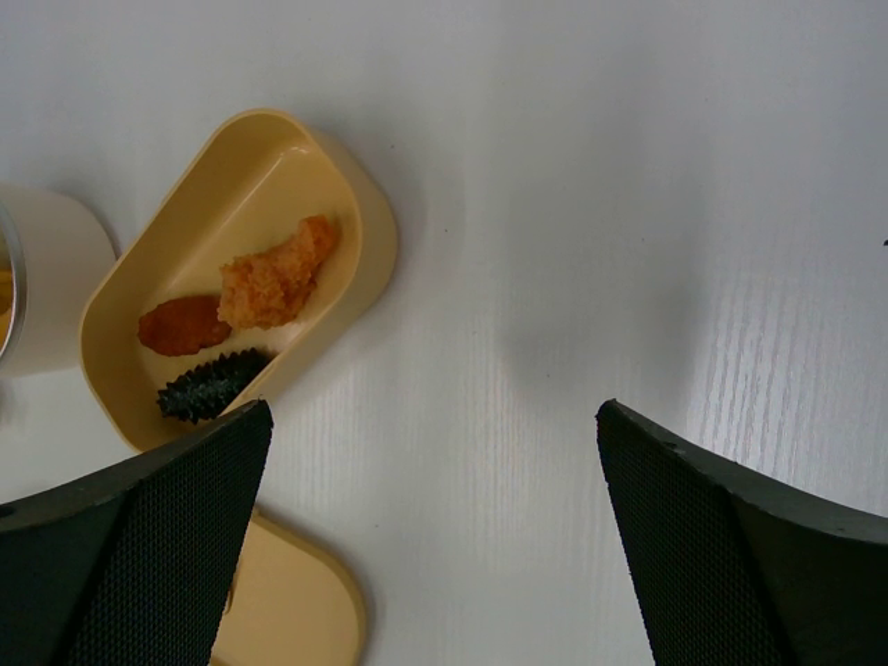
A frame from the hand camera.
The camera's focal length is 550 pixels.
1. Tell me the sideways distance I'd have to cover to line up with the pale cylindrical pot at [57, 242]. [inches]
8.2 in left
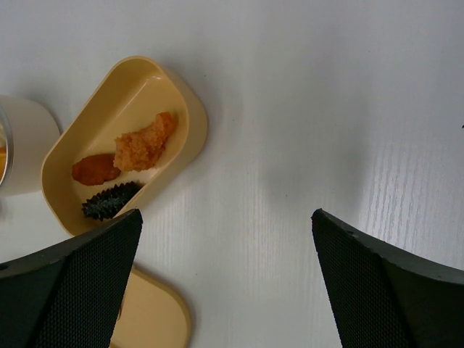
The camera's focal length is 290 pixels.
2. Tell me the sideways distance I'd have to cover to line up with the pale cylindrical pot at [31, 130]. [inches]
8.1 in left
